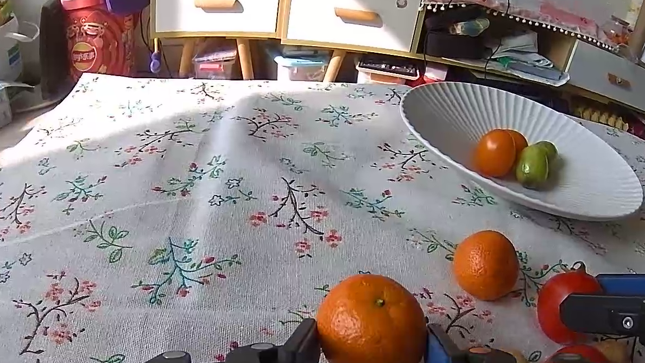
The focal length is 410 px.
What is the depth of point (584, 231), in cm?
27.3
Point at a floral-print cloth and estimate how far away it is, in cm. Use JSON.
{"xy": [188, 214], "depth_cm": 21.6}
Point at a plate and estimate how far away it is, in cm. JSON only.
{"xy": [592, 185], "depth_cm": 29.0}
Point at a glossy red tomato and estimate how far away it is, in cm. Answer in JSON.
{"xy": [568, 283], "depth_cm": 18.2}
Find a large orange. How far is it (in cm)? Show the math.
Position in the image: (372, 330)
Edge pixels: (317, 328), (426, 328)
Span in the image = 426 - 317 = 109 px
Physical span ≈ 3.7 cm
Depth = focal length · physical span / span in the image = 410 · 3.7 / 109 = 13.9 cm
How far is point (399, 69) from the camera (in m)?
1.106
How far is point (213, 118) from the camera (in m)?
0.303
